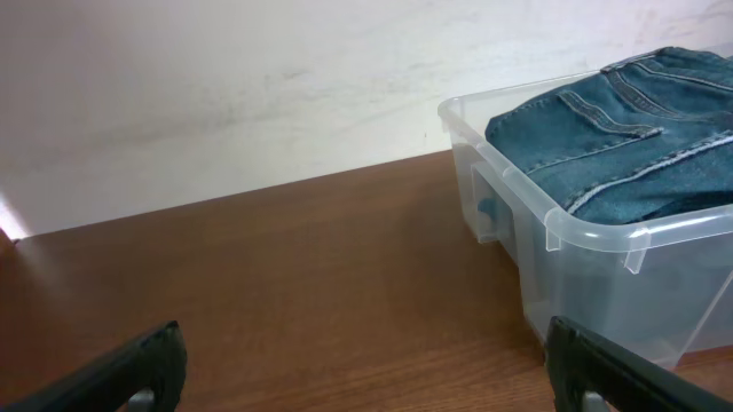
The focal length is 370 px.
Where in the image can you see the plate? This image doesn't seem to have a plate in it.
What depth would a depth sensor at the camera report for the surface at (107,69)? Approximately 522 millimeters.
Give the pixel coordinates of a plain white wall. (230,69)
